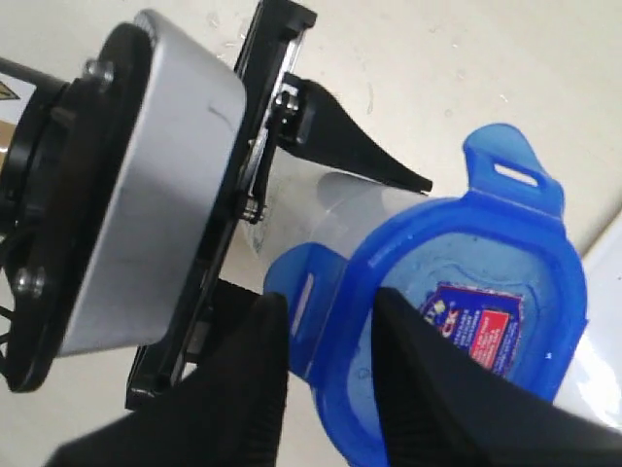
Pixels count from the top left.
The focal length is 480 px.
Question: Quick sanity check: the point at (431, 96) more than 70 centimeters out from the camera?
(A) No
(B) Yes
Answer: A

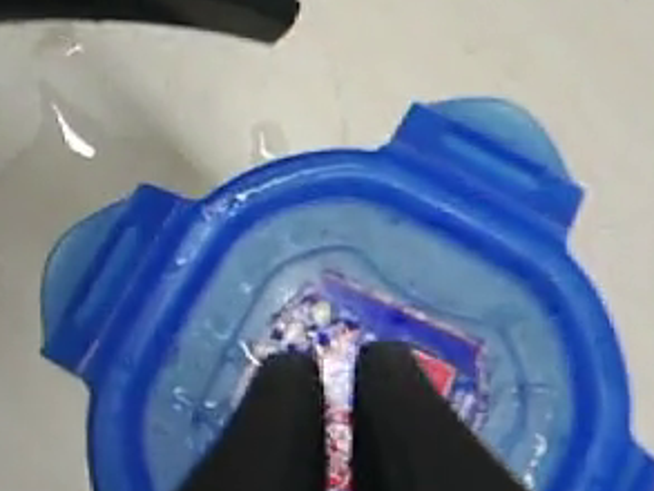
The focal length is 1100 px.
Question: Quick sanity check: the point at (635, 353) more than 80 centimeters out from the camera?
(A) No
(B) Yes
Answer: A

